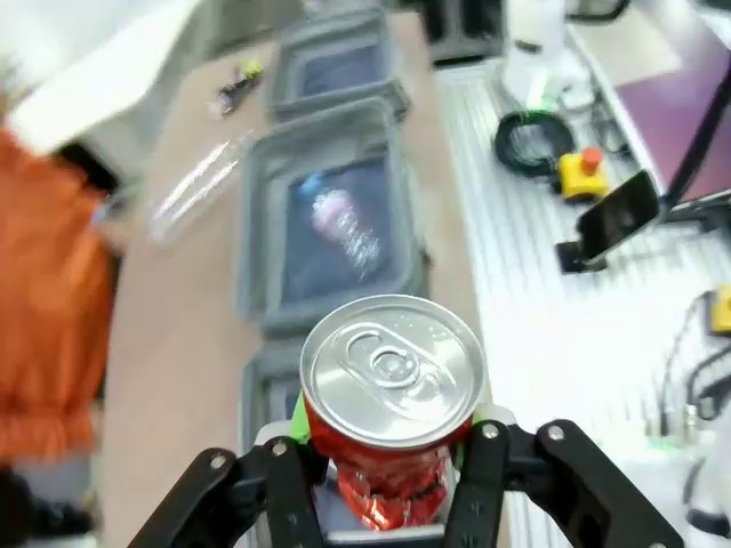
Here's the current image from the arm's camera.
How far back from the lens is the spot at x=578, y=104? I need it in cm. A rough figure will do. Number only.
71
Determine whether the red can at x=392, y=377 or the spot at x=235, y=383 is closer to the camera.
red can at x=392, y=377
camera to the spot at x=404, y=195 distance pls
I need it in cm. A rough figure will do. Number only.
47
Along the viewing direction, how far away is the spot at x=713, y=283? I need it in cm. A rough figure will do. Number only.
54
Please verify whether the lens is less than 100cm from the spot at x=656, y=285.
Yes.
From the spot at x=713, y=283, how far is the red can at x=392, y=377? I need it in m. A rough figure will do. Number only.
0.74
